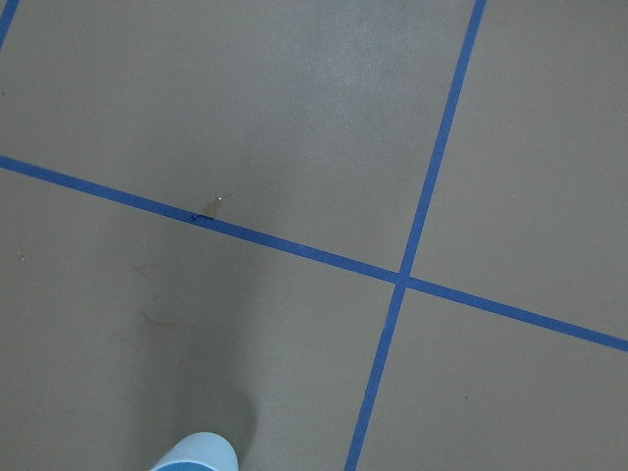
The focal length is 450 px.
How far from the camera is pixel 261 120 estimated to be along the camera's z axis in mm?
409

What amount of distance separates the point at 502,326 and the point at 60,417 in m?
0.393

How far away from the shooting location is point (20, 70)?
15.58 inches

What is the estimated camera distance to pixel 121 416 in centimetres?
38.2

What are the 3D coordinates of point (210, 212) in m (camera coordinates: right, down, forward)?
(-0.092, -0.019, 0.400)

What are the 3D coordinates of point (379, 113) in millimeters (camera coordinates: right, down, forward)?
(60, -111, 418)

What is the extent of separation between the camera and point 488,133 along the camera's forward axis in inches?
16.72

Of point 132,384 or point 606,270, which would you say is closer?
point 132,384

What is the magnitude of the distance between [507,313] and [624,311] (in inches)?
4.50

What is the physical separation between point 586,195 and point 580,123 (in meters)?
0.070

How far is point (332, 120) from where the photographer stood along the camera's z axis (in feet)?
1.359

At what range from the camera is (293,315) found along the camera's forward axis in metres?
0.399

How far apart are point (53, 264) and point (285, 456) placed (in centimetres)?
25.8

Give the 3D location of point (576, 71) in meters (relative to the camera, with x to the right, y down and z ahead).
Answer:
(0.253, -0.157, 0.436)

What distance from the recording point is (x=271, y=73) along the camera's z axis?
0.413 metres

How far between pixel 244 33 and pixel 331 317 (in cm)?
26.9

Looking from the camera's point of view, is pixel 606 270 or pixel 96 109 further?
pixel 606 270

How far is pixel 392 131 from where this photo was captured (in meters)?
0.418

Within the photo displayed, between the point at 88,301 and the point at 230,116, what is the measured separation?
202 millimetres

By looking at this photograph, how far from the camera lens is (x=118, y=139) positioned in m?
0.398
